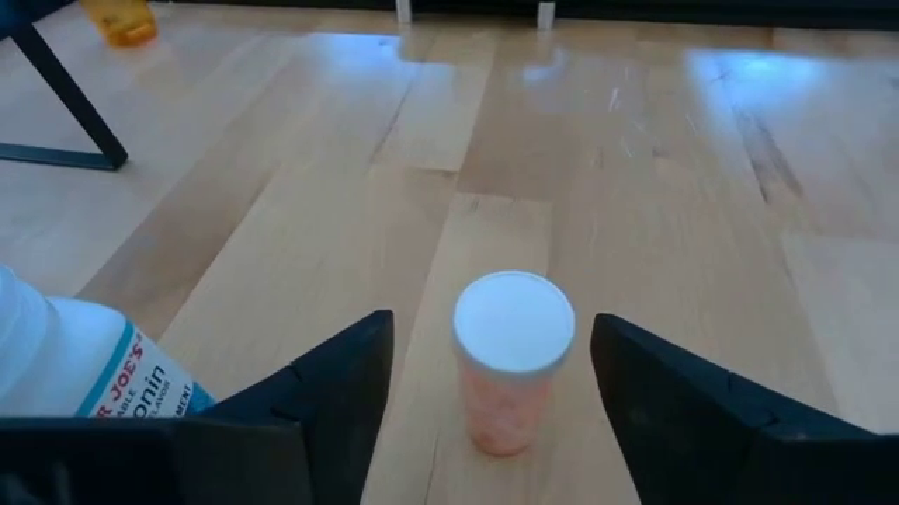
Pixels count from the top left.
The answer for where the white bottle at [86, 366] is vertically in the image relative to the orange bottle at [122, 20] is down.
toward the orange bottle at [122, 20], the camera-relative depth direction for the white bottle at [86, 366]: farther
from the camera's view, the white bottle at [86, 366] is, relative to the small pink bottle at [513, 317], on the left.
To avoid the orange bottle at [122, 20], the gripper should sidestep right.
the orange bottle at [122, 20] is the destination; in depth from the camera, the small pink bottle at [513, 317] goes farther
